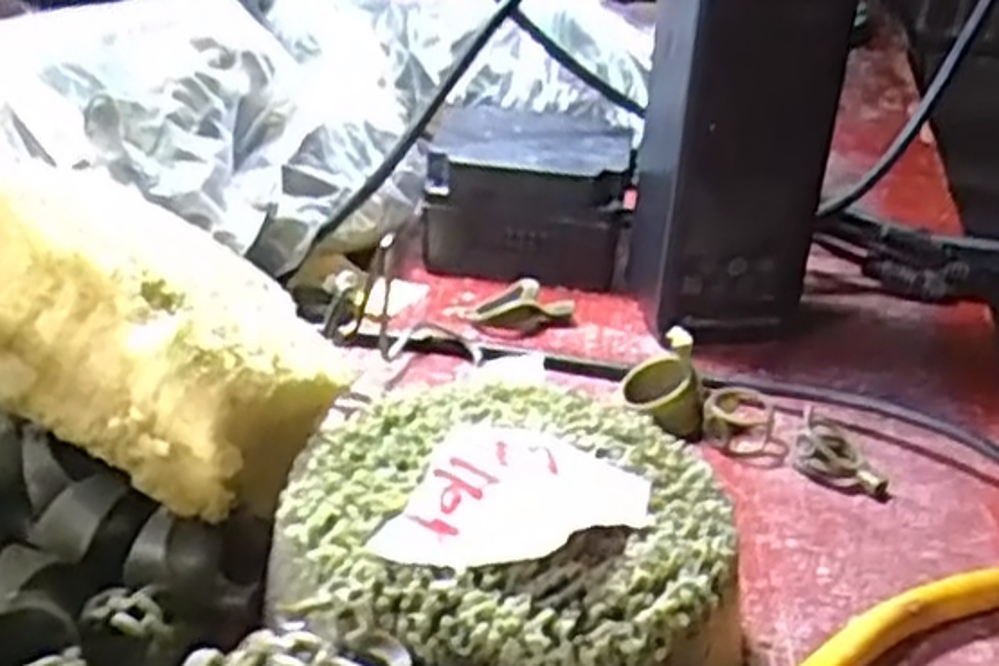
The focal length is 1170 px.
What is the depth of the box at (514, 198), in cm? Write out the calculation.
Opposite edges: (424, 196), (624, 222)
Real span ≈ 8.2 cm
Span in the image = √((624 - 424)² + (222 - 196)²) = 202 px
Distance from the camera = focal length · real span / span in the image = 1170 · 8.2 / 202 = 47.5 cm
